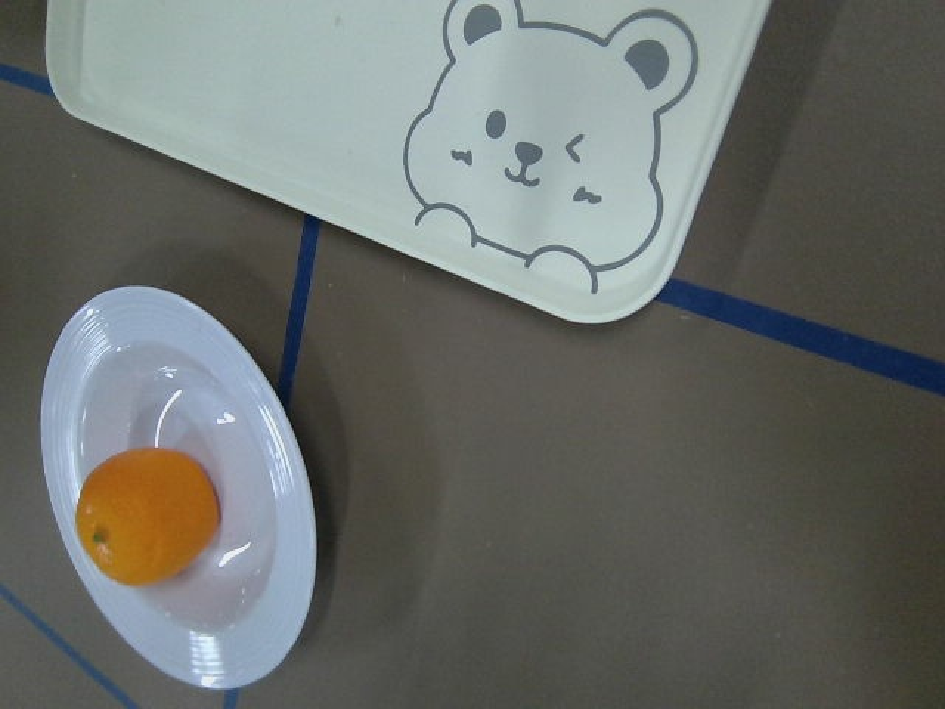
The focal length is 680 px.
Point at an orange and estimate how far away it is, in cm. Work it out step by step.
Location: (149, 510)
Endpoints: (117, 454), (176, 573)
Span in the image = √((176 − 117)² + (573 − 454)²) = 133 px
Actual span ≈ 7.3 cm
Depth = focal length × actual span / span in the image = 680 × 7.3 / 133 = 37.3 cm
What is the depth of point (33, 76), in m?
0.42
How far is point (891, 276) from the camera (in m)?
0.22
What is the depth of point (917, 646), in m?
0.24
